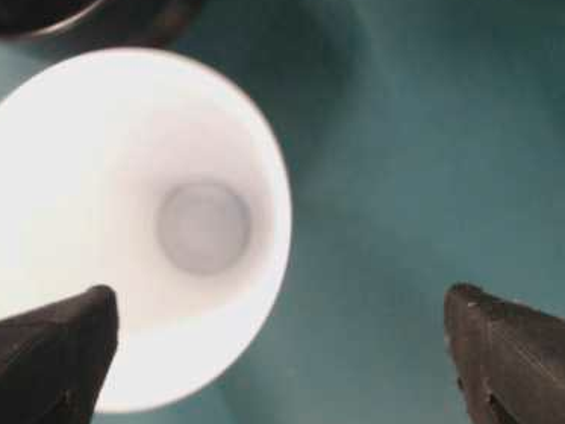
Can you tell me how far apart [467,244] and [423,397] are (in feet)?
0.152

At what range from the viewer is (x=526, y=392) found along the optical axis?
9.1 cm

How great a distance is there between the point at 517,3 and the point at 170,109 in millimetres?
105

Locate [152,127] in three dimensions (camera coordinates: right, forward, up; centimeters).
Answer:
(-3.4, 25.3, 2.2)

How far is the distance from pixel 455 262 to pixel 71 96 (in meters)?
0.116

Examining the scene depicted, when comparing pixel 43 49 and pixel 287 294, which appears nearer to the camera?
pixel 43 49

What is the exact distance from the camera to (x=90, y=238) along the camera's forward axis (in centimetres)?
26.7

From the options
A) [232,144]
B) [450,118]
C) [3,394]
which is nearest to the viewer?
[3,394]

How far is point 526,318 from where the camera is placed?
10.2 cm

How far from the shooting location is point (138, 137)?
0.256m

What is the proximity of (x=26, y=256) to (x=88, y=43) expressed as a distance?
0.185 feet

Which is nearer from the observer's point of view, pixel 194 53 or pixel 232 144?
pixel 232 144

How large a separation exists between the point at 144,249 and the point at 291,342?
0.051 m

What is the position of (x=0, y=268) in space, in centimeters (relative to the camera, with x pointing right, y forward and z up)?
(-7.0, 23.8, -1.4)

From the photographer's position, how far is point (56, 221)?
25.6 cm

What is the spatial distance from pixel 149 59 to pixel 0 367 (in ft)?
0.463

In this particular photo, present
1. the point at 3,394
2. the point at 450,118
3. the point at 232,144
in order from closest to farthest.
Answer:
the point at 3,394 → the point at 232,144 → the point at 450,118

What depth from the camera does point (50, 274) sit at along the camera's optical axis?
25.3 cm

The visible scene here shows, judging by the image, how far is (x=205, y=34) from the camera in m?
0.287

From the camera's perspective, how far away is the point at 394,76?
10.91 inches

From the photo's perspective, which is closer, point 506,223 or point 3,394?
point 3,394

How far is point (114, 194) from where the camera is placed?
270 mm

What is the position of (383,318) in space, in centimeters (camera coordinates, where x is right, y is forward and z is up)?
(3.0, 27.6, -3.1)
